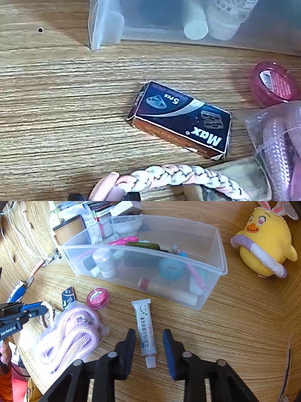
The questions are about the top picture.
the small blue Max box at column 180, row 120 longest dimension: 5.0 cm
